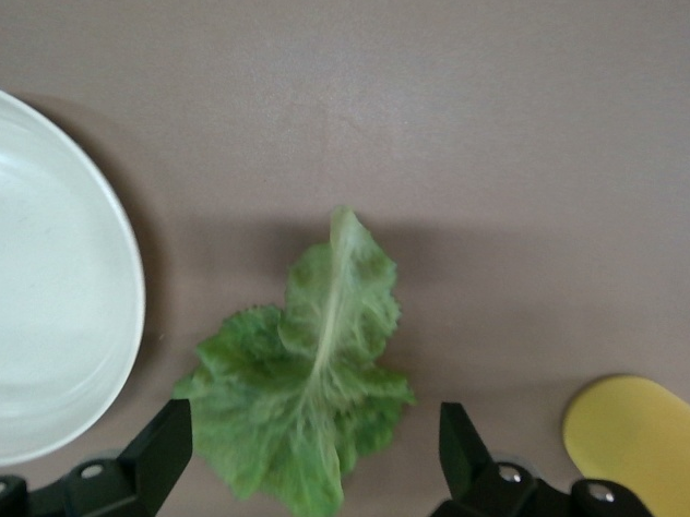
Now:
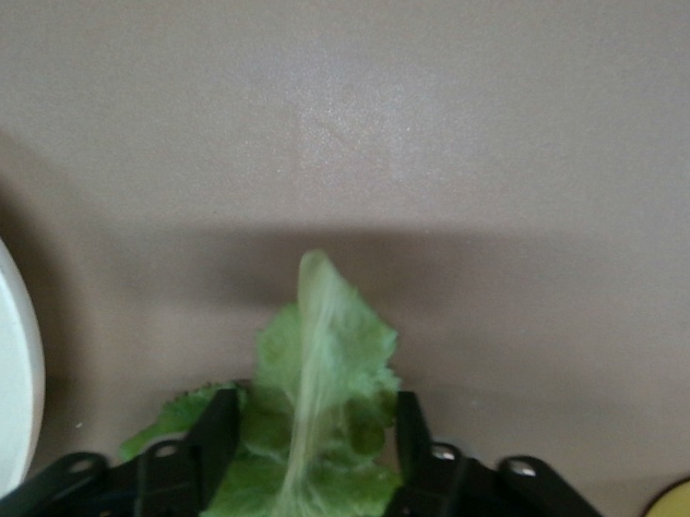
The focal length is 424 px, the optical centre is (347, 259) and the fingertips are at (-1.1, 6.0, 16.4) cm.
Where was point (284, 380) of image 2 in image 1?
[312, 297]
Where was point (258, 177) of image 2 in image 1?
[296, 155]
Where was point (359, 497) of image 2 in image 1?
[366, 381]
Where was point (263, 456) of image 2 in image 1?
[297, 352]
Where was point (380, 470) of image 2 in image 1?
[380, 369]
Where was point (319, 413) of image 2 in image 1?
[341, 317]
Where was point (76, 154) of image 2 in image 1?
[165, 137]
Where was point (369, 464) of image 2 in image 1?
[372, 364]
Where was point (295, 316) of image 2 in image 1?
[323, 251]
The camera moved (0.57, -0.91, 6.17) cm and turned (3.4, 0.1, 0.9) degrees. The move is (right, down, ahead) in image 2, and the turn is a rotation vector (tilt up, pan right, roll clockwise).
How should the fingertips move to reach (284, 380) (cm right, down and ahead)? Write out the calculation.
Same point in image 1: (312, 297)
Lens distortion: small
With the camera's turn undone = (312, 297) rotated by (-3.4, -0.1, -0.9) degrees = (312, 323)
Shift in y = 323 - 380 = -57 px
Pixels from centre = 323 - 259 = 64 px
Depth = (focal length * move down - pixels from centre * move ahead) / shift = (424 * (-0.91) - 64 * 6.17) / (-57) = (-385.84 - 394.88) / (-57) = -780.72 / (-57) = 13.7 cm
Right of the camera = (x - centre x) * depth / focal length = (284 - 347) * 13.7 / 424 = -2.0 cm
Down from the camera = (y - centre y) * depth / focal length = (380 - 259) * 13.7 / 424 = 3.9 cm
From the fingertips = (right, down, depth) - fingertips = (-2.0, 3.9, 13.7) - (-1.1, 6.0, 16.4) = (-0.9, -2.1, -2.7) cm
Between the fingers? no
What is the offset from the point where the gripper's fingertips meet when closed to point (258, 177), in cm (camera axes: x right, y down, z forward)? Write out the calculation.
Same point in image 1: (296, 155)
Lens distortion: small
With the camera's turn undone = (296, 155) rotated by (-3.4, -0.1, -0.9) degrees = (294, 182)
Shift in x = 294 - 258 = 36 px
Pixels from centre = 294 - 347 = -53 px
Depth = (focal length * move right - pixels from centre * move ahead) / shift = (424 * 0.57 - (-53) * 6.17) / 36 = (241.68 - (-327.01)) / 36 = 568.69 / 36 = 15.8 cm
Right of the camera = (x - centre x) * depth / focal length = (258 - 347) * 15.8 / 424 = -3.3 cm
Down from the camera = (y - centre y) * depth / focal length = (177 - 259) * 15.8 / 424 = -3.1 cm
From the fingertips = (right, down, depth) - fingertips = (-3.3, -3.1, 15.8) - (-1.1, 6.0, 16.4) = (-2.2, -9.1, -0.6) cm
Between the fingers? no
